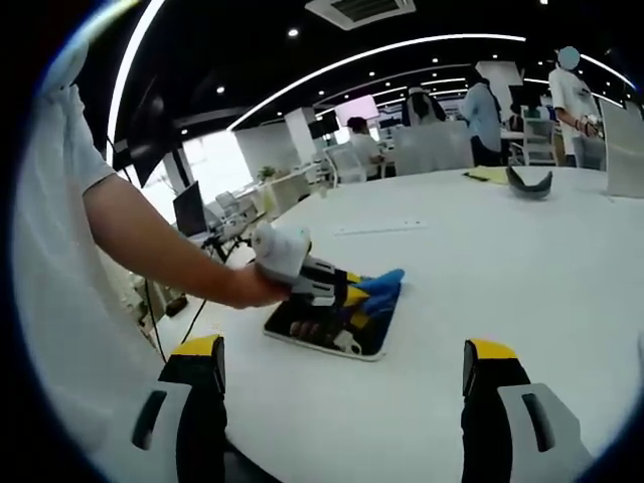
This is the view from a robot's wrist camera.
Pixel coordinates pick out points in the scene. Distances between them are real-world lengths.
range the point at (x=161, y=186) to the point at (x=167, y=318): 421.8 cm
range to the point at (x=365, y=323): 30.4 cm
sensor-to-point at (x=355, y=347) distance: 27.1 cm
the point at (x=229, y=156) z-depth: 455.6 cm
